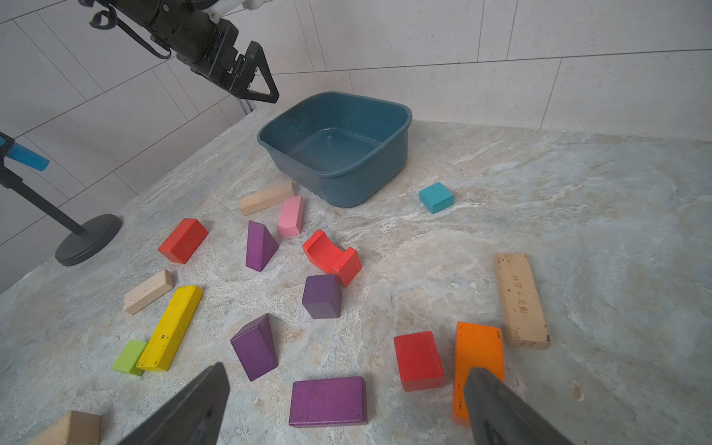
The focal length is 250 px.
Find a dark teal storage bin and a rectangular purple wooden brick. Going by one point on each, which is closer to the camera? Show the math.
Dark teal storage bin: pixel (337, 141), depth ≈ 46.5 cm
Rectangular purple wooden brick: pixel (327, 402), depth ≈ 19.3 cm
Comparison: 19.3 < 46.5
Answer: rectangular purple wooden brick
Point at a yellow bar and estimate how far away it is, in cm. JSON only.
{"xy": [157, 357], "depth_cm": 26.0}
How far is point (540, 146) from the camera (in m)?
0.32
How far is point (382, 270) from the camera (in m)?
0.27
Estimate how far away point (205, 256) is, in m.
0.37
